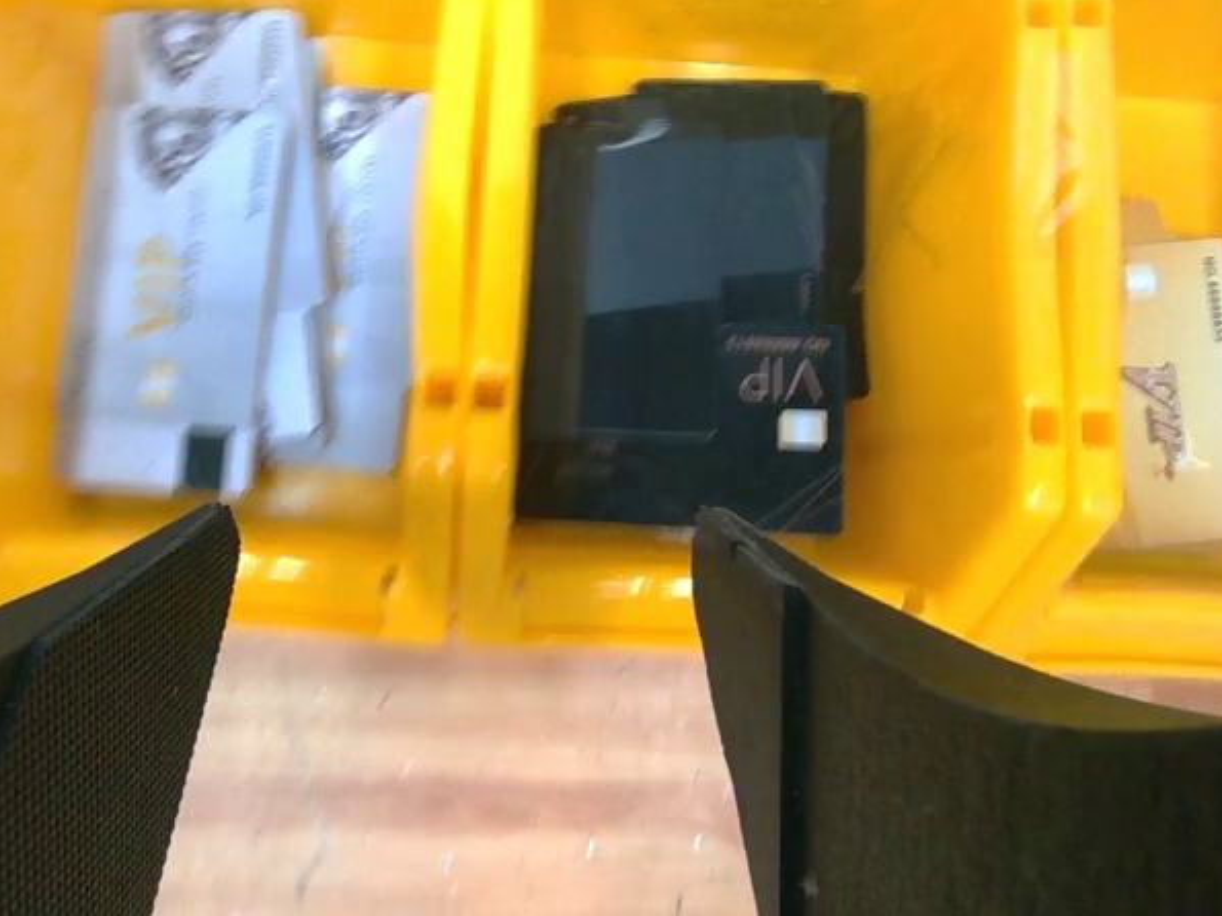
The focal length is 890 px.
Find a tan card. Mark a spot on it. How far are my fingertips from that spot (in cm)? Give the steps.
Where the fingertips would meet: at (463, 534), depth ≈ 14.9 cm
Tan card: at (1188, 424), depth ≈ 24.9 cm
Forward = object depth - fingertip depth = 24.9 - 14.9 = 10.0 cm
Right of the fingertips ≈ 20.2 cm
Down from the fingertips ≈ -1.8 cm
Distance = √(forward² + right² + down²) = √(10.0² + 20.2² + (-1.8)²) = 22.6 cm
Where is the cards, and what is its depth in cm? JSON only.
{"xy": [181, 280], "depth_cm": 23.4}
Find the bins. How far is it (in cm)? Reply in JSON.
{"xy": [456, 198], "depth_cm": 17.6}
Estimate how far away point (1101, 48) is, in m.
0.18
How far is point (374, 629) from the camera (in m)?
0.21
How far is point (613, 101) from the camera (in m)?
0.25
